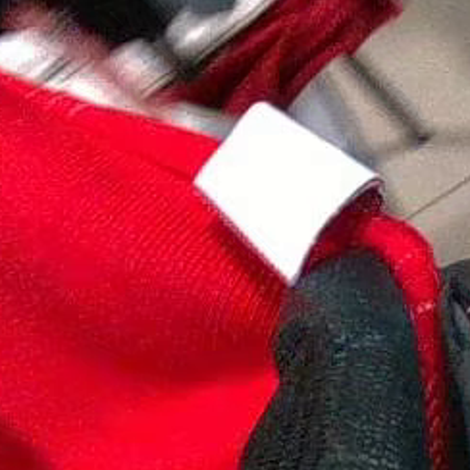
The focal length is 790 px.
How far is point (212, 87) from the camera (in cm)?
35.1
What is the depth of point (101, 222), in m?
0.113
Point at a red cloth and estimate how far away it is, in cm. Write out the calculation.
Location: (326, 20)
Edge pixels: (260, 17), (310, 78)
Size in pixels = √((310 − 260)² + (78 − 17)²) = 79 px
Actual size ≈ 3.6 cm
Distance = focal length × actual size ÷ size in pixels = 790 × 3.6 ÷ 79 = 36.0 cm
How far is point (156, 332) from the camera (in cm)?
11.3
